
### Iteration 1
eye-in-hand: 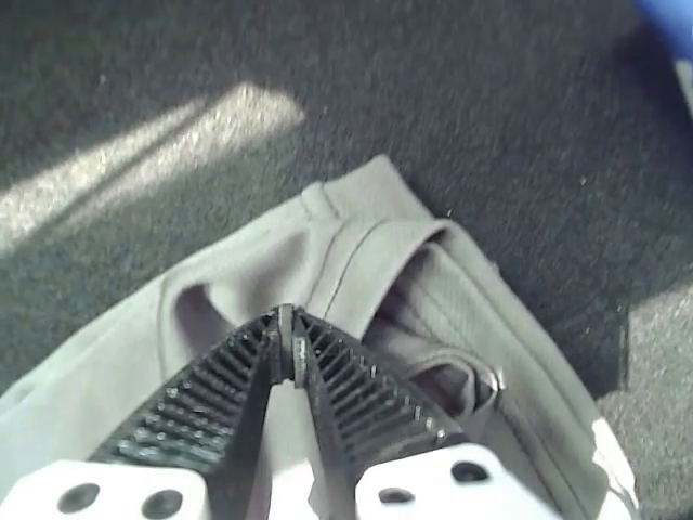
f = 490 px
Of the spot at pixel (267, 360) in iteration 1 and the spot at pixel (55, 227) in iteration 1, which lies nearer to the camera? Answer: the spot at pixel (267, 360) in iteration 1
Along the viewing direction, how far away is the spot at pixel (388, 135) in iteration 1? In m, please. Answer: ~0.140 metres

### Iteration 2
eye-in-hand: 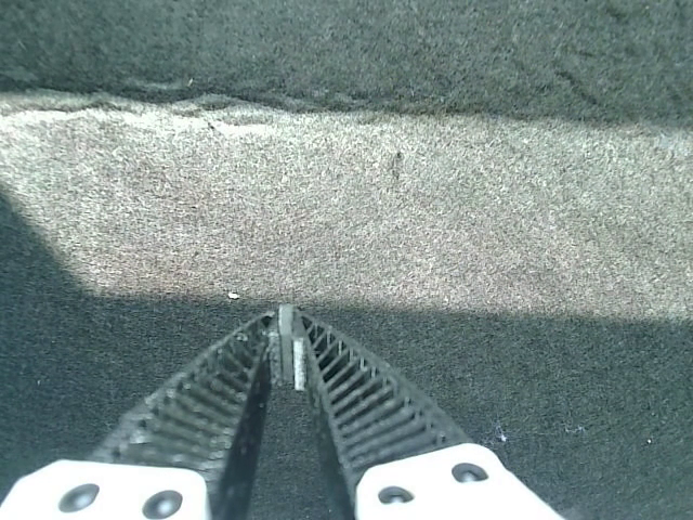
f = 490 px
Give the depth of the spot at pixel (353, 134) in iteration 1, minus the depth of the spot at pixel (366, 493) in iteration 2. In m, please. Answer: 0.066 metres
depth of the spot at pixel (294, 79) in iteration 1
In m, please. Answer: ~0.138 metres
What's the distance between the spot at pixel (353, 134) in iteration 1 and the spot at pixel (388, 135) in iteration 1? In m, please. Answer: ~0.010 metres
